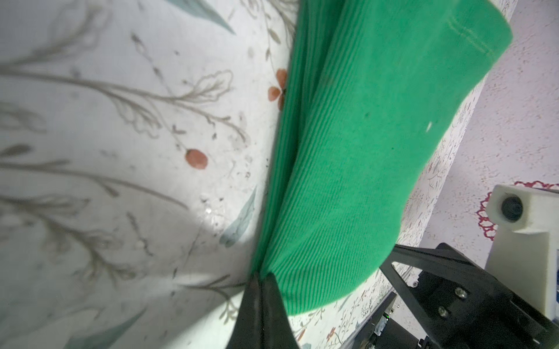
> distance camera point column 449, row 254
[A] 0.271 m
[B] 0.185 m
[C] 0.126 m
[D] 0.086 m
[B]
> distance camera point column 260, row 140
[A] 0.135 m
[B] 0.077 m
[B]
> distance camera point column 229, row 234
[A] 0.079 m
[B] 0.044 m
[A]
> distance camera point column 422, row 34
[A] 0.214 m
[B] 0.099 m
[B]
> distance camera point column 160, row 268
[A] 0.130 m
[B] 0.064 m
[B]
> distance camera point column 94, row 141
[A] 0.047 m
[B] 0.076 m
[A]
